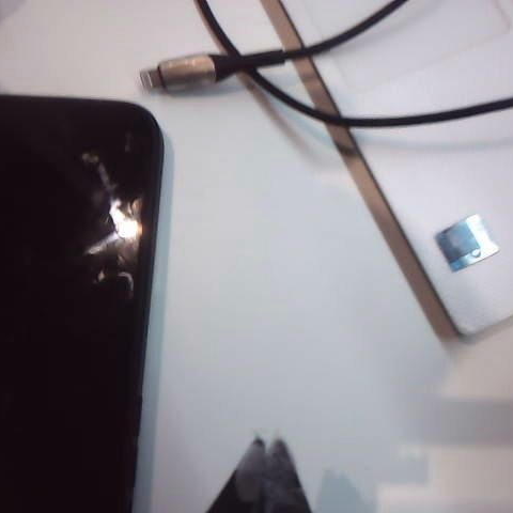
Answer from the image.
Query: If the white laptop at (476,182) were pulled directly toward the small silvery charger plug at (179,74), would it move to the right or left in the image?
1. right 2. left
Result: 2.
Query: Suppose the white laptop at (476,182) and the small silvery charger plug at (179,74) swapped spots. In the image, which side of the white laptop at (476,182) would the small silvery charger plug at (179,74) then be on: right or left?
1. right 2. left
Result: 1.
